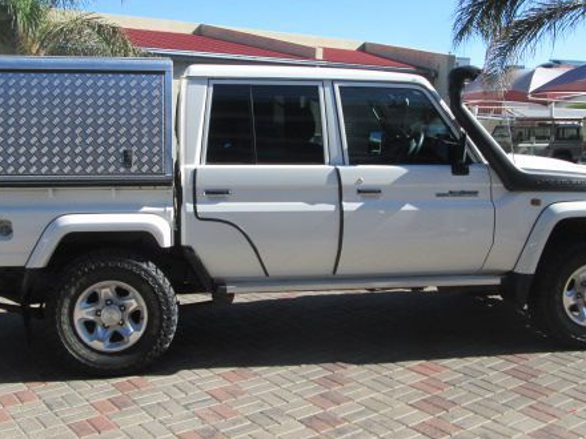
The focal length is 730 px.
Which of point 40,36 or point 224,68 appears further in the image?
point 40,36

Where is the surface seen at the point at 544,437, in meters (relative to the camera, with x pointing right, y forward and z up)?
(1.33, 3.93, -1.15)

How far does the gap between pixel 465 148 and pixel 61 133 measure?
8.79ft

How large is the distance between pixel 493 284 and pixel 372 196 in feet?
3.73

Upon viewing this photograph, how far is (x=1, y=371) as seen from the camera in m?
4.89

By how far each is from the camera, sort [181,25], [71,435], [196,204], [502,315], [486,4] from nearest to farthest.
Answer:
[71,435] → [196,204] → [502,315] → [486,4] → [181,25]

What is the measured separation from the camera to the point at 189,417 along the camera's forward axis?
13.7ft

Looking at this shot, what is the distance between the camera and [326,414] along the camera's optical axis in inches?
166

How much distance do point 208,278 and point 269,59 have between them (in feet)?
43.7

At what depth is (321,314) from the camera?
20.8ft

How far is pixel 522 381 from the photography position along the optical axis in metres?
4.75

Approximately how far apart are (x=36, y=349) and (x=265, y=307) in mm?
2040

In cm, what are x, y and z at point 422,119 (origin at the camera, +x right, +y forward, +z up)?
(90, 505, 70)

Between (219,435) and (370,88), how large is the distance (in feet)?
8.19

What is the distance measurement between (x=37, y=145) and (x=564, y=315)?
3763 mm

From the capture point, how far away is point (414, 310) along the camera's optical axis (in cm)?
647

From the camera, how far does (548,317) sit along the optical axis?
5250 millimetres

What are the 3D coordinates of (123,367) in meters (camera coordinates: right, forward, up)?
(-1.10, 4.73, -0.96)

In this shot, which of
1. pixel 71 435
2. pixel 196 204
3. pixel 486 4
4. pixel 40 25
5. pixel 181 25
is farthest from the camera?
pixel 181 25

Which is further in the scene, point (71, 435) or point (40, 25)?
point (40, 25)

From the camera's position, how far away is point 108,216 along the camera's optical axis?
456 centimetres

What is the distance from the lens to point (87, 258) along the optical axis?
4.66 meters
